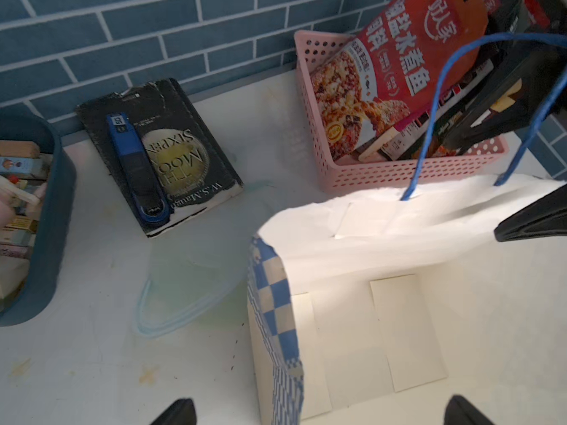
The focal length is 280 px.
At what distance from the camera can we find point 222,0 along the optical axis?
449mm

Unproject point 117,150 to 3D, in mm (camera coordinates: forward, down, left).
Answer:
(398, -71, 206)

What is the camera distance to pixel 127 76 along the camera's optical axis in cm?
46.6

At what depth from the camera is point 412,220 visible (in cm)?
19.3

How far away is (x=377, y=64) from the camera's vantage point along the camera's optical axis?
432mm

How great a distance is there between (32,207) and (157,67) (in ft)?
0.811

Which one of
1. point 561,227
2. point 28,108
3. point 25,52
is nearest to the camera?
point 561,227

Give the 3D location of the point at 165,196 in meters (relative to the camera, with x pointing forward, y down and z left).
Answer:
(0.418, -0.017, 0.158)

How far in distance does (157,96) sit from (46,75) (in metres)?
0.124

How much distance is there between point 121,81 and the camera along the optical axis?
0.469 metres

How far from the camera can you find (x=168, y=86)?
49.8 cm

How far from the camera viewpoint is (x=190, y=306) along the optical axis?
389 mm

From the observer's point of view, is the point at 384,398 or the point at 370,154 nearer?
the point at 384,398

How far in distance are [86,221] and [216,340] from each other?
23.3 cm

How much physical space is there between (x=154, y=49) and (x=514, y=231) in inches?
19.41

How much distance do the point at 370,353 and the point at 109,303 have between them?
0.349m

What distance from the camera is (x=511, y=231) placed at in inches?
5.91

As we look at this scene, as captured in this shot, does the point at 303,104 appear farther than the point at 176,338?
Yes

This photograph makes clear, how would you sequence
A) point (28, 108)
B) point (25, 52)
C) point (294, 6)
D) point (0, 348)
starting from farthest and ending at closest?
point (294, 6) > point (28, 108) > point (25, 52) > point (0, 348)

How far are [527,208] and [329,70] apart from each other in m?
0.415

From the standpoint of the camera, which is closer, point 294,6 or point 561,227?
point 561,227

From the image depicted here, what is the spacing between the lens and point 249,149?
0.498 metres

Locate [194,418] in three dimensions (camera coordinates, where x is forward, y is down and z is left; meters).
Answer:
(0.093, 0.064, 0.029)
